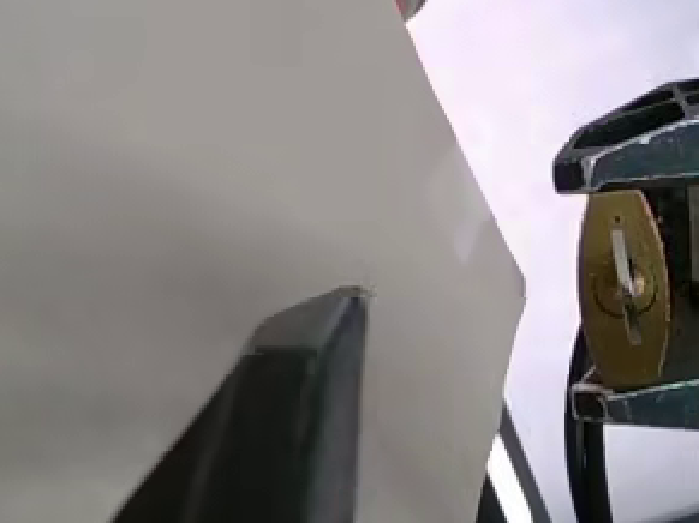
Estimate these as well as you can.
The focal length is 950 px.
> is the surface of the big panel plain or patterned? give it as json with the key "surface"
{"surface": "plain"}
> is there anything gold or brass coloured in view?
yes, there is
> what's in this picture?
it's a blurry close-up of a large plain greyish panel with a black pointed finger in front of it, and some worn dark hardware around a brass-coloured piece on the right.
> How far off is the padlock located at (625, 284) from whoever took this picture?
around 11.8 cm
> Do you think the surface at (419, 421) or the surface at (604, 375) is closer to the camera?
the surface at (604, 375)
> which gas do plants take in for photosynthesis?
carbon dioxide
